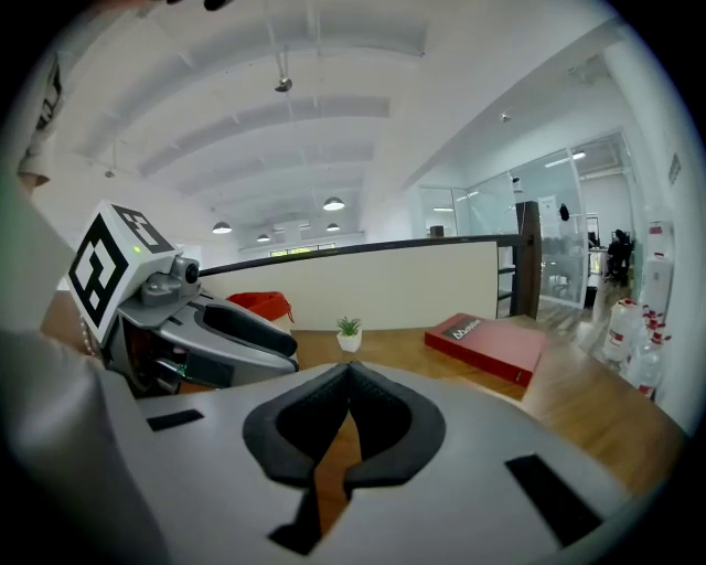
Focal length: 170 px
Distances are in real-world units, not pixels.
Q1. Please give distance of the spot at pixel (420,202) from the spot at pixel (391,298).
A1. ~10.7 feet

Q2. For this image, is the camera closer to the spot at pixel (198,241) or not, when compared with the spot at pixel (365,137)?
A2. Nope

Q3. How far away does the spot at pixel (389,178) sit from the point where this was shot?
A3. ~10.3 feet

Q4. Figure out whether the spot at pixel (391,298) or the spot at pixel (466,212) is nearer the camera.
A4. The spot at pixel (391,298)

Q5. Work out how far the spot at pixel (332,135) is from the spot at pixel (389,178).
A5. ~5.0 feet

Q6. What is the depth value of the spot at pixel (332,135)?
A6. ~9.2 feet

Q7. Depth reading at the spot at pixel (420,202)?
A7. ~10.4 feet

